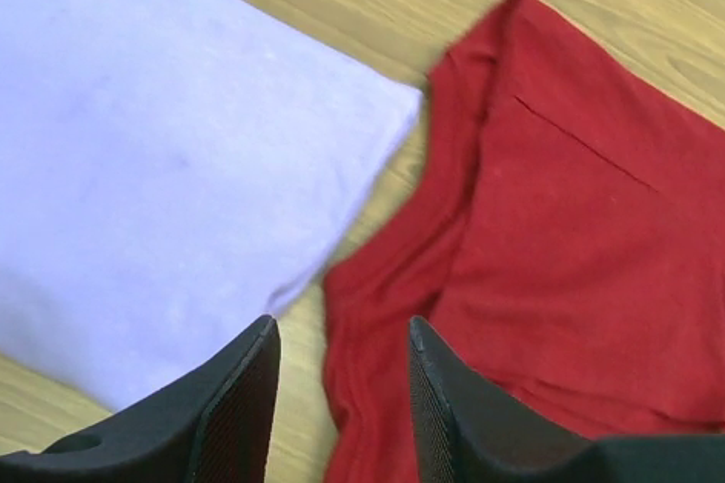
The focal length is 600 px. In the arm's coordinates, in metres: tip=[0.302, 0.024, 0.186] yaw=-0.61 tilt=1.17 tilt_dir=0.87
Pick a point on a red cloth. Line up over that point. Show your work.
Red cloth: at (612, 257)
Spot straight below the gripper: (278, 384)
Offset right in the picture ~ 0.197 m
Offset up in the picture ~ 0.078 m
Picture right, in the arm's axes = (cos(yaw), sin(yaw)) = (cos(-0.61), sin(-0.61)) = (0.820, -0.573)
Picture up, in the arm's axes = (-sin(yaw), cos(yaw)) = (0.573, 0.820)
Move = offset right * picture right + offset up * picture up = 0.197 * (0.820, -0.573) + 0.078 * (0.573, 0.820) = (0.206, -0.049) m
New position = tip + move = (0.302, 0.024) + (0.206, -0.049) = (0.508, -0.025) m
Distance to move = sqrt(0.206**2 + (-0.049)**2) = 0.212 m
Already lined up (within 0.02 m)? 0.212 >= 0.02, so no
